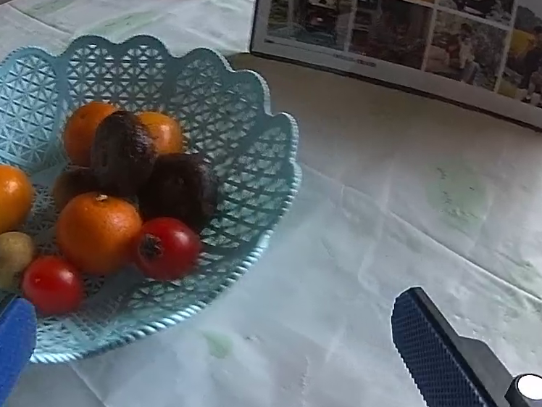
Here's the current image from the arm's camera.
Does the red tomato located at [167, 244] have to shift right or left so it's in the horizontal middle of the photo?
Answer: Right.
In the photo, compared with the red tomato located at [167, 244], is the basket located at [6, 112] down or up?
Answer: Up.
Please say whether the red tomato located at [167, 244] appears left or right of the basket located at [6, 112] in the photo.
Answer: Right.
